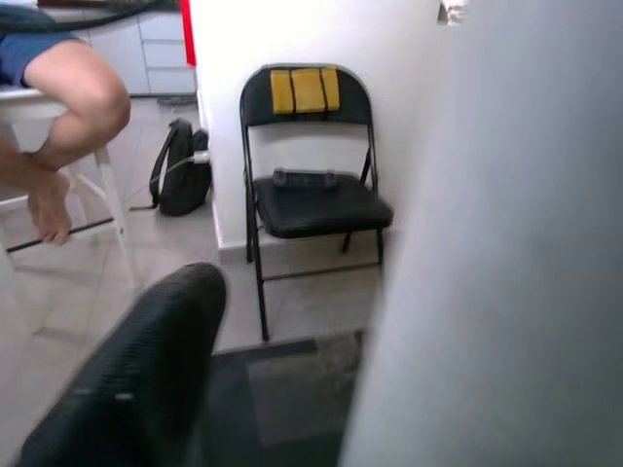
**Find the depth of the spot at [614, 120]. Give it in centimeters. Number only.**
13.8

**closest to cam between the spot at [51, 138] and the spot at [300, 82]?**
spot at [51, 138]

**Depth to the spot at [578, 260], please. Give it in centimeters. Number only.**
10.8

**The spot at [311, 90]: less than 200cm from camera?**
yep

